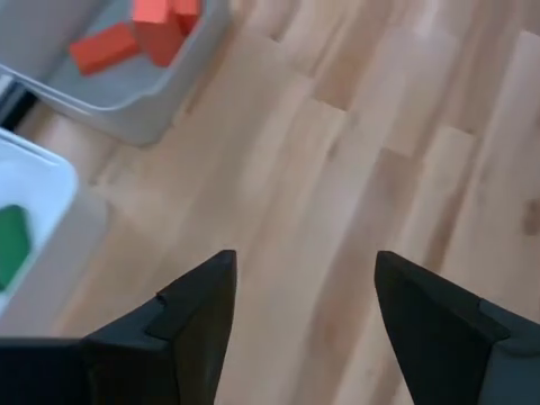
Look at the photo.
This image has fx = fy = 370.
To widen the gap between the red bar block located at (110, 46) and the green bar block located at (10, 240), which way in the picture should the red bar block located at (110, 46) be slid, left or right?
[1] left [2] right
2
Suppose the red bar block located at (110, 46) were carried across to the other side of the gripper. Would the gripper then be to the left of it, as the camera sees it?
[1] no [2] yes
2
Looking through the wrist camera, on which side of the gripper would you not find the green bar block located at (10, 240): left or right?
[1] left [2] right
2
